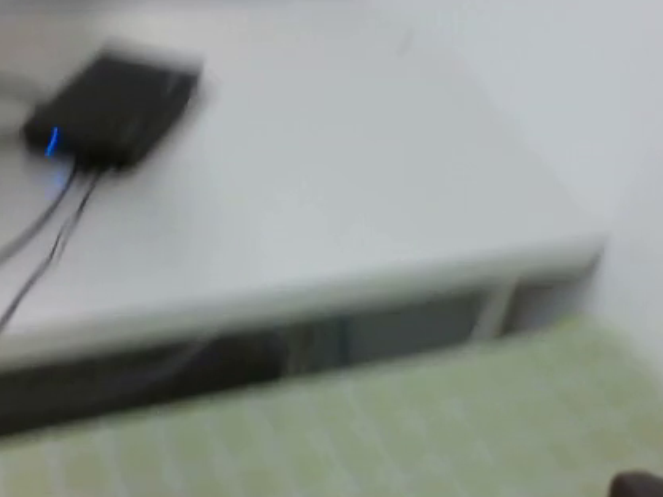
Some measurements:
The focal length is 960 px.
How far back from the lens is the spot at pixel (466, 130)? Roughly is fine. 112 centimetres
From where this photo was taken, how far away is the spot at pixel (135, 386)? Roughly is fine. 93 centimetres
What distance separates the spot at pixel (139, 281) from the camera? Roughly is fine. 85 centimetres
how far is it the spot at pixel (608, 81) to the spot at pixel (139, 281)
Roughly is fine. 47 centimetres
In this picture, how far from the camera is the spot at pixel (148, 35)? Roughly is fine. 127 centimetres
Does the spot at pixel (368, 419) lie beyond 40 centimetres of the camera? yep
